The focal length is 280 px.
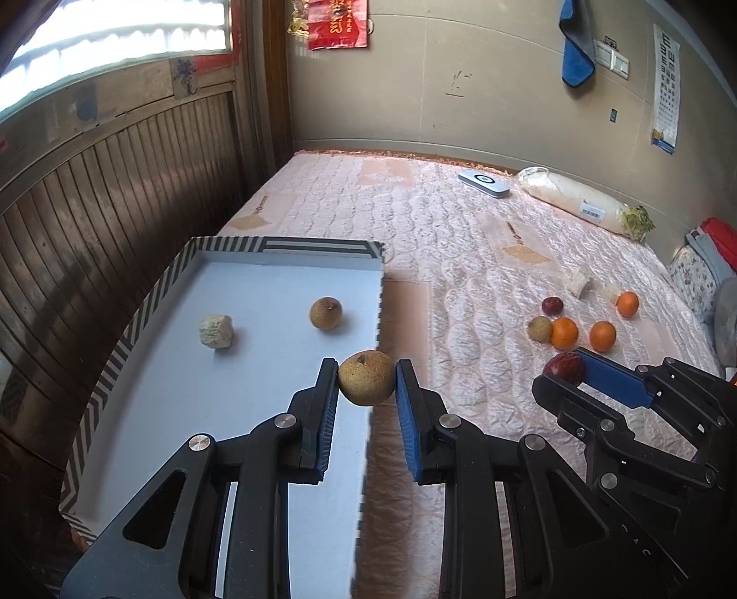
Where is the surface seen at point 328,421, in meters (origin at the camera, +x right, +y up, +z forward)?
(-0.012, -0.039, 0.085)

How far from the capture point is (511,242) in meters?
0.349

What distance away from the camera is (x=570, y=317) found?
0.836 feet

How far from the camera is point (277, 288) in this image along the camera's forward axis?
0.898ft

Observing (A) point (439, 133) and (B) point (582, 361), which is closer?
(B) point (582, 361)

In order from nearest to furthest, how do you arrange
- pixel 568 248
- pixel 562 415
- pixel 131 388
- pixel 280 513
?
pixel 280 513 → pixel 562 415 → pixel 131 388 → pixel 568 248

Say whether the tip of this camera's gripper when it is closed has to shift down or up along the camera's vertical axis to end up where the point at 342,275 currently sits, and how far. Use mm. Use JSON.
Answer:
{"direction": "up", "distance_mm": 61}

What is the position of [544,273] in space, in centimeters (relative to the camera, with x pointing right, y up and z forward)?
(22.7, 3.6, 30.6)

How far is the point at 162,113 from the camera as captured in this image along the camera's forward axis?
284 millimetres

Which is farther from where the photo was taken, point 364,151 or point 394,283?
point 364,151

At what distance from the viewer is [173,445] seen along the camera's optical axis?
0.157m

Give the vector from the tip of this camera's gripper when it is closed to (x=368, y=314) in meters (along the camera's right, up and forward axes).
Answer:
(0.004, 0.023, 0.121)

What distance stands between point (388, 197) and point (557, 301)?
0.288 meters

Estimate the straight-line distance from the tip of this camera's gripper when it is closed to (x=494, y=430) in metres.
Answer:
0.121

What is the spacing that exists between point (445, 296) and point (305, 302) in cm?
13.5

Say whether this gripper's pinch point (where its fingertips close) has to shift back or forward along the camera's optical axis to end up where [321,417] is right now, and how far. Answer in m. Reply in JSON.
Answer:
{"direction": "back", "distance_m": 0.049}

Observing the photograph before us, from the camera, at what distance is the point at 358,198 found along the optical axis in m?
0.418

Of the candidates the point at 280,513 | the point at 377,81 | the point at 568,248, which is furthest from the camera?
the point at 377,81

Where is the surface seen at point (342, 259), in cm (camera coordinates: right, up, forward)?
(-2.3, 4.3, 28.5)

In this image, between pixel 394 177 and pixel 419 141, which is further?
pixel 419 141

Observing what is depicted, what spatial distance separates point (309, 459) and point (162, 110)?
489 millimetres

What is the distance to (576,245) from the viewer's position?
1.183 feet

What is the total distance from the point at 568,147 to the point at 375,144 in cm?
61.5

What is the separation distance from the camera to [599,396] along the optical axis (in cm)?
16.7

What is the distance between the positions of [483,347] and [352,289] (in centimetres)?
13.3

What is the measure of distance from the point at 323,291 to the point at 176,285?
163mm

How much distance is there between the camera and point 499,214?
15.94 inches
